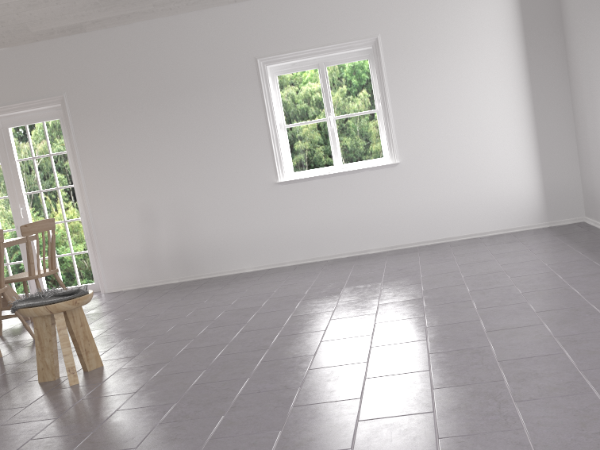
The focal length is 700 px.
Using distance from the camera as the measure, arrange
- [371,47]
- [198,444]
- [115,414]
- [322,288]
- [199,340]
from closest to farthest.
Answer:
[198,444] < [115,414] < [199,340] < [322,288] < [371,47]

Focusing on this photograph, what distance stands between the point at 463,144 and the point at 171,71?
117 inches

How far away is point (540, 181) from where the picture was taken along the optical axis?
673 cm

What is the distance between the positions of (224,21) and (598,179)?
3836 mm

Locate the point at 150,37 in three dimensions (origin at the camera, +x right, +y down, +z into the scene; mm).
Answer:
(-1480, -1857, 7147)

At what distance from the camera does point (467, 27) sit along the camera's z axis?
263 inches

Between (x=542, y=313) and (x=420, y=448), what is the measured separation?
167cm

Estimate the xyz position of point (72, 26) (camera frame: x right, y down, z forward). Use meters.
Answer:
(-2.24, -1.96, 7.16)

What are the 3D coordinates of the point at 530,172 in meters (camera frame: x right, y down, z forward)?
(2.24, -0.51, 6.74)

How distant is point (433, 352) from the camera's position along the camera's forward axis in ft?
11.2

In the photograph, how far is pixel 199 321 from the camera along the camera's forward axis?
521 centimetres

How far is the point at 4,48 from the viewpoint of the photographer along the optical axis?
7.38 meters

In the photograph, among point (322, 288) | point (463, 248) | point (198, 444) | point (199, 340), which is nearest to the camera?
point (198, 444)

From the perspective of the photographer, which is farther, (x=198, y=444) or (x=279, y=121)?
(x=279, y=121)

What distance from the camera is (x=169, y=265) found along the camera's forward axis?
740 centimetres

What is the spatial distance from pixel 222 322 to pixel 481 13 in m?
3.88

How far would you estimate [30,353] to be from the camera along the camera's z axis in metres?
5.13

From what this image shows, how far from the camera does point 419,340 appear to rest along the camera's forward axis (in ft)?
12.1

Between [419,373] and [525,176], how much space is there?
412 cm

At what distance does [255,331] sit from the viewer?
456 centimetres

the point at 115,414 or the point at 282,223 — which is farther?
the point at 282,223

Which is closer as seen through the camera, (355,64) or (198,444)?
(198,444)

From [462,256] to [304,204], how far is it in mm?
1835
